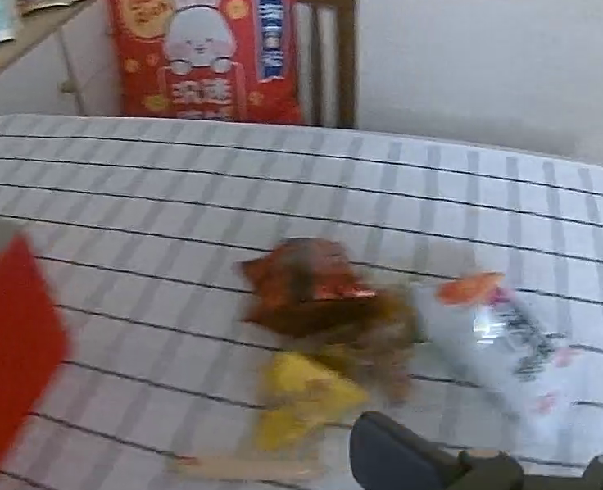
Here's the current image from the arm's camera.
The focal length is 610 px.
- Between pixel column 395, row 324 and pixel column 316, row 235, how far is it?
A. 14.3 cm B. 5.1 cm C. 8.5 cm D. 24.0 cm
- A. 14.3 cm
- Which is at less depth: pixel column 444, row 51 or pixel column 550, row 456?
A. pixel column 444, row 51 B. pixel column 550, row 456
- B. pixel column 550, row 456
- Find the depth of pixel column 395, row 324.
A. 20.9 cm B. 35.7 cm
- B. 35.7 cm
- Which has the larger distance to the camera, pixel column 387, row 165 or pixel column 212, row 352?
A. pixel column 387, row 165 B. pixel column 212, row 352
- A. pixel column 387, row 165
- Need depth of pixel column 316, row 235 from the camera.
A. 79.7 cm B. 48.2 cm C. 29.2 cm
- B. 48.2 cm
